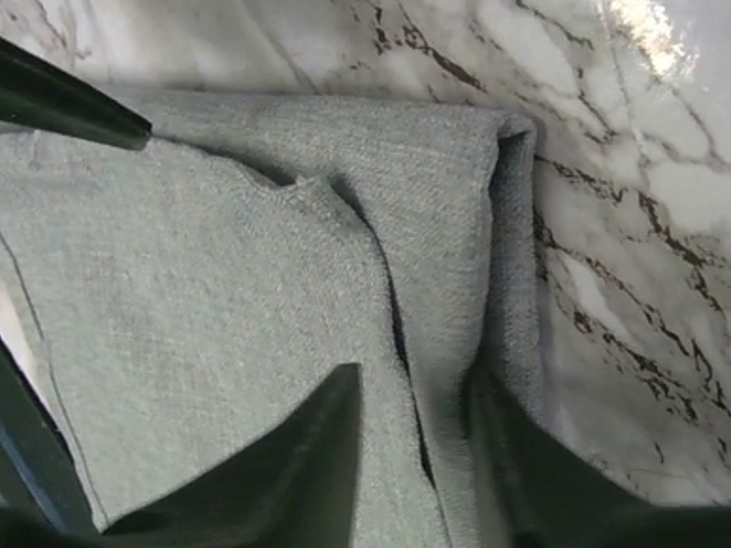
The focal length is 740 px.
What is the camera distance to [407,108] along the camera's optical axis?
0.457ft

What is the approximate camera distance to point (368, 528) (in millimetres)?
207

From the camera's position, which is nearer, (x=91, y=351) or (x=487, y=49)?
(x=487, y=49)

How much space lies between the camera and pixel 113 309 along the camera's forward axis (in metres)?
0.263

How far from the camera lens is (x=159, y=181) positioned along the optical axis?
0.677 ft

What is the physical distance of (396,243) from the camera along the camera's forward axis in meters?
0.146

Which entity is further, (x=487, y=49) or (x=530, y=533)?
(x=487, y=49)

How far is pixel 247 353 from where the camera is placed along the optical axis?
21.7 centimetres

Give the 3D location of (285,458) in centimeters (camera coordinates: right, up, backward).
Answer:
(-1.0, -2.4, -9.7)

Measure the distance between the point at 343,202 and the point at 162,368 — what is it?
0.431ft

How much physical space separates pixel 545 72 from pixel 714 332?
0.054 meters

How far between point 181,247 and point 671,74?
0.146m

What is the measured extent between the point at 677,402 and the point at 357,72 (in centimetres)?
9.3

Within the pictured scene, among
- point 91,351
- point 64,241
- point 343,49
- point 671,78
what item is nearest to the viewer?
point 671,78

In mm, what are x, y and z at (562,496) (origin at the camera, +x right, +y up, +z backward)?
(22, -25, -80)

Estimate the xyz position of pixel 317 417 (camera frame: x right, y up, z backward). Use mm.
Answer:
(-7, -22, -114)

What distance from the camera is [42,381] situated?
0.354m

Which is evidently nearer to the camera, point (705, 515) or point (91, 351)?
point (705, 515)

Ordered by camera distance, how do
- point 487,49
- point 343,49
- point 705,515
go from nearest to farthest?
point 705,515 < point 487,49 < point 343,49

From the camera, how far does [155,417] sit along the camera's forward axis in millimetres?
278

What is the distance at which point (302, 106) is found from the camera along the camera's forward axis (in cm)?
15.8

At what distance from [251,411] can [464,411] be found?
9.6cm
